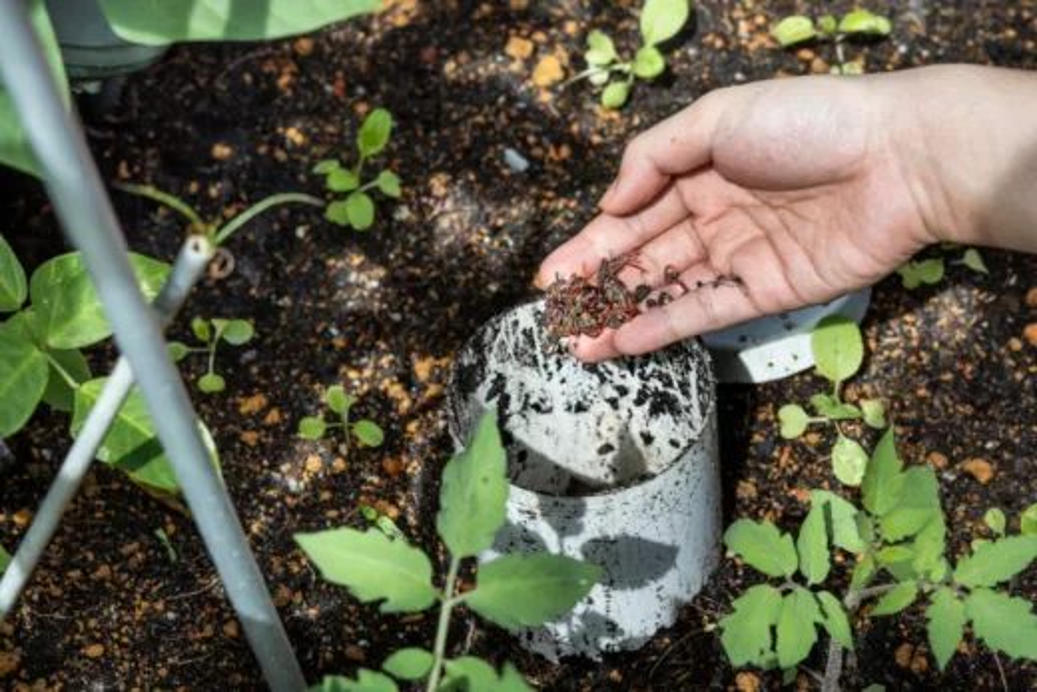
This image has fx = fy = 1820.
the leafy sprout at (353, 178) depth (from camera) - 901 millimetres.
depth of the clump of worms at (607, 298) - 826 millimetres.
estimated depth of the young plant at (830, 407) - 850 millimetres.
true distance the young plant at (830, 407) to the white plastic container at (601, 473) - 112 millimetres.
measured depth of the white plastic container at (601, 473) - 861 millimetres.
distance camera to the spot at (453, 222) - 922 millimetres.
